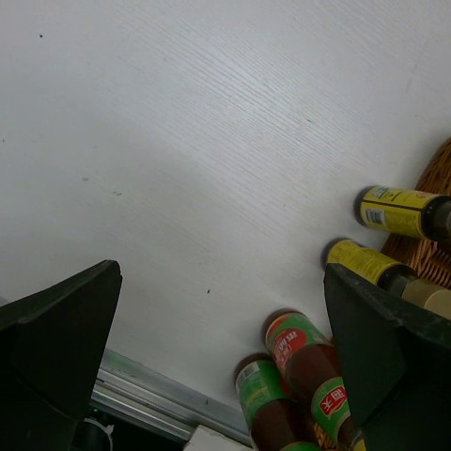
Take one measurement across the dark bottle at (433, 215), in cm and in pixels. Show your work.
Actual size ≈ 3.4 cm
Opposite edges: (430, 238), (437, 195)
Apparent size = sqrt((437 - 430)^2 + (238 - 195)^2) = 44 px
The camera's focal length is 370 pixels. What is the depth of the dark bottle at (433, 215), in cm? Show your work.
Depth = focal length * actual size / apparent size = 370 * 3.4 / 44 = 28.6 cm
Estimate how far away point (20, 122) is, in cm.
31.7
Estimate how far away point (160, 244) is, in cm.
35.3
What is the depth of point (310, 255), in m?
0.38
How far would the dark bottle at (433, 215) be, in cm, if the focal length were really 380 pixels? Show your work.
Depth = focal length * actual size / apparent size = 380 * 3.4 / 44 = 29.4 cm
